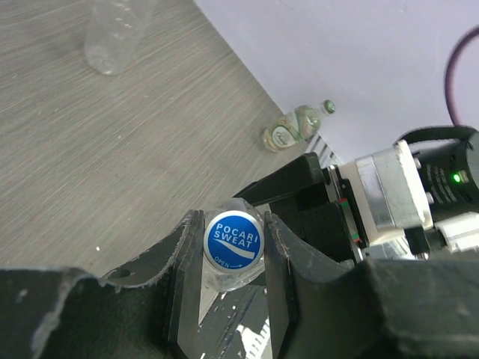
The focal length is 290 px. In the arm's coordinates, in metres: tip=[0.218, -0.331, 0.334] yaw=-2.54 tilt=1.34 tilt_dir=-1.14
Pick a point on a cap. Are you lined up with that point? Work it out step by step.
Cap: at (233, 241)
Going straight down, the gripper lands at: (96, 274)
Error right in the image ≈ -0.015 m (measured in the arm's xy plane; from this camera angle, the point appears right of the landing spot)
Error up in the image ≈ -0.018 m (measured in the arm's xy plane; from this camera angle, the point appears above the landing spot)
Image right, in the arm's axes = (cos(yaw), sin(yaw)) = (cos(-2.54), sin(-2.54)) = (-0.824, -0.566)
Image up, in the arm's axes = (-sin(yaw), cos(yaw)) = (0.566, -0.824)
Move = error right × image right + error up × image up = -0.015 × (-0.824, -0.566) + (-0.018) × (0.566, -0.824) = (0.002, 0.023) m
New position = tip + move = (0.218, -0.331) + (0.002, 0.023) = (0.220, -0.308) m
Distance to move = √(0.002² + 0.023²) = 0.023 m
Lined up (within 0.02 m)? 0.023 ≥ 0.02, so no
